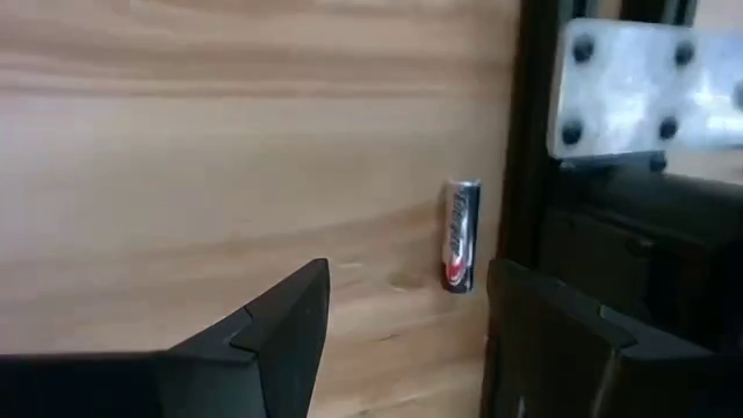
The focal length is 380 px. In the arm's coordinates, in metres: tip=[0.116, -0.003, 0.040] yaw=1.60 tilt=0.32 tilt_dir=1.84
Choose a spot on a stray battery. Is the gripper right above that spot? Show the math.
Stray battery: pixel (461, 233)
Going straight down, the gripper lands at: (365, 219)
Gap right in the picture ~ 0.042 m
Gap up in the picture ~ -0.008 m
Picture right, in the arm's axes = (cos(yaw), sin(yaw)) = (cos(1.60), sin(1.60)) = (-0.029, 1.000)
Picture up, in the arm's axes = (-sin(yaw), cos(yaw)) = (-1.000, -0.029)
Move = gap right * picture right + gap up * picture up = 0.042 * (-0.029, 1.000) + (-0.008) * (-1.000, -0.029) = (0.007, 0.042) m
Goal = tip + move = (0.116, -0.003) + (0.007, 0.042) = (0.123, 0.039) m
Distance to move = sqrt(0.007**2 + 0.042**2) = 0.043 m
Lined up (within 0.02 m)? 0.043 >= 0.02, so no
